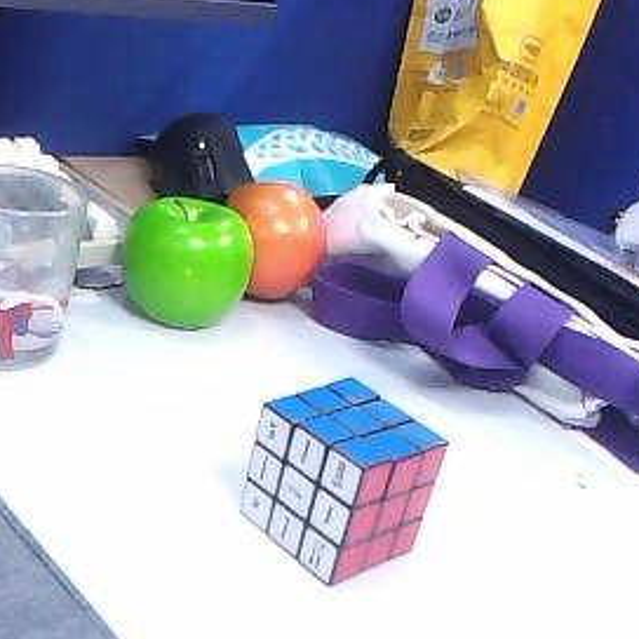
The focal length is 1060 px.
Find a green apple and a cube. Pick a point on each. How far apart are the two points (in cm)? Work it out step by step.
Green apple: pixel (189, 252), depth ≈ 62.2 cm
Cube: pixel (341, 475), depth ≈ 42.7 cm
Difference across the image ≈ 10.8 cm
Depth difference = 62.2 - 42.7 = 19.5 cm
Straight-line distance = √(difference across the image² + depth difference²) = √(10.8² + 19.5²) = 22.3 cm
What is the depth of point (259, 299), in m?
0.713
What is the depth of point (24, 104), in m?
0.787
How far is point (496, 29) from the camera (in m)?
0.843
